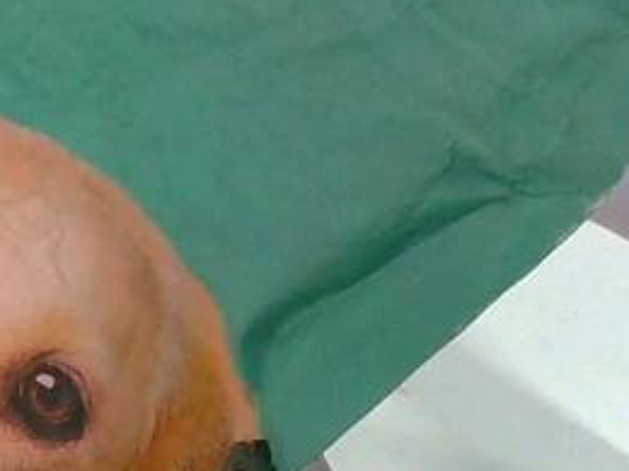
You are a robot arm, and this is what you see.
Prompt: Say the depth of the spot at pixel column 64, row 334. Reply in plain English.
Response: From where the picture was taken, the spot at pixel column 64, row 334 is about 134 mm away.

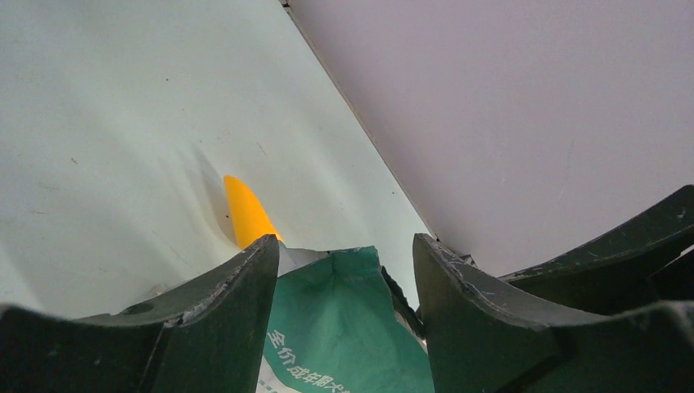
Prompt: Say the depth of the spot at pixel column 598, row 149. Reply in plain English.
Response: From where the picture was taken, the spot at pixel column 598, row 149 is about 582 mm away.

